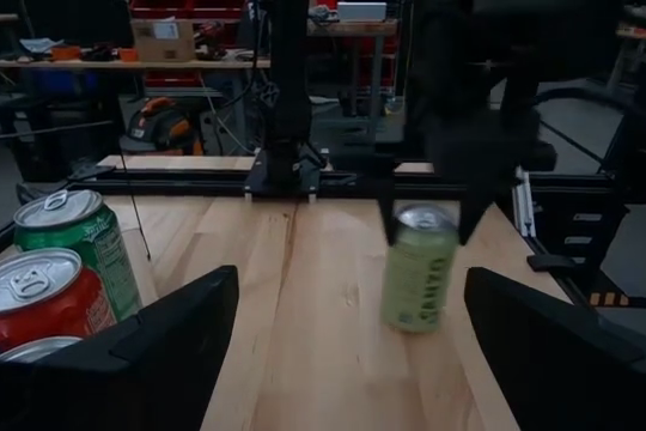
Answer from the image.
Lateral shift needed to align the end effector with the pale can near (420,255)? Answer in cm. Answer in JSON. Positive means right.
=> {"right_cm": 7.9}
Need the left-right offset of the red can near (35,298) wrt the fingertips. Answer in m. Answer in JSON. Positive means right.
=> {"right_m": -0.157}
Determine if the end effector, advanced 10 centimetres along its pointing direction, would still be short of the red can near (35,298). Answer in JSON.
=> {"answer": false}
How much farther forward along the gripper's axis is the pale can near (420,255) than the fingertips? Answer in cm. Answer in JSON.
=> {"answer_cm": 22.2}
